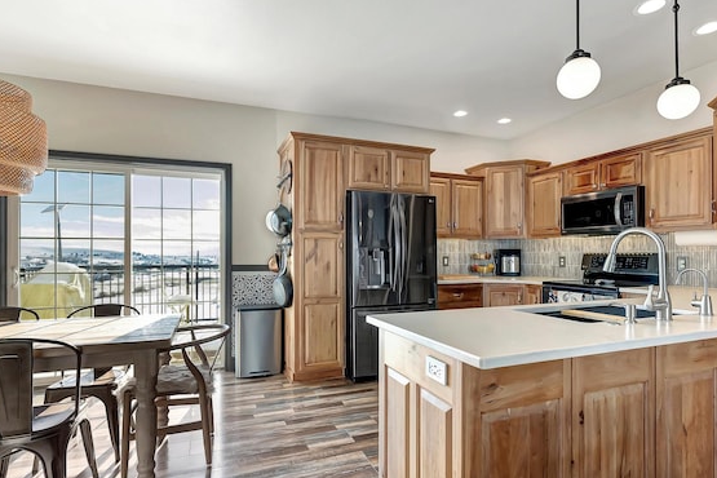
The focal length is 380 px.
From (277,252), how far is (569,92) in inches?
127

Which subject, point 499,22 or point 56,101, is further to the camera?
point 56,101

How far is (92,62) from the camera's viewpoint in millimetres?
3278

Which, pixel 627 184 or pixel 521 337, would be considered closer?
pixel 521 337

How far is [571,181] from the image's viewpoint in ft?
14.0

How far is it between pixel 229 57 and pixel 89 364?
252cm

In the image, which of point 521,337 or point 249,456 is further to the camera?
point 249,456

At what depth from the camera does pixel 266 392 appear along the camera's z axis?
3.46 m

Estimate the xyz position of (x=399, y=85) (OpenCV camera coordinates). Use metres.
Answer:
(0.40, -1.49, 3.79)

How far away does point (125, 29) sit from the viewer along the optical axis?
9.14 feet

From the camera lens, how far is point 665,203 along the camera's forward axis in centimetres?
344

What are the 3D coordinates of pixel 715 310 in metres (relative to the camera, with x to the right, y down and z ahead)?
(1.85, 0.37, 1.99)

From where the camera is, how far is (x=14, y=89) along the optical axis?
2.10 meters

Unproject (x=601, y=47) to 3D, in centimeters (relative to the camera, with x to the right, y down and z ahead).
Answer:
(192, -151, 309)

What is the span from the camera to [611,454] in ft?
4.58

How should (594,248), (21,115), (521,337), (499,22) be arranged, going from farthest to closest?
(594,248) → (499,22) → (21,115) → (521,337)

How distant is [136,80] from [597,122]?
4873 mm

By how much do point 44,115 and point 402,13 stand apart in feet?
11.2

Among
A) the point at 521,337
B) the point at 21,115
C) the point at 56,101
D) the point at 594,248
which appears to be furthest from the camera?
the point at 594,248

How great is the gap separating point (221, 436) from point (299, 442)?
0.56 m

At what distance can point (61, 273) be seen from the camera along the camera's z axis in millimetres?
3687

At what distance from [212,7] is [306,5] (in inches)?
24.4

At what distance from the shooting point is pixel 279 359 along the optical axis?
3.99 m
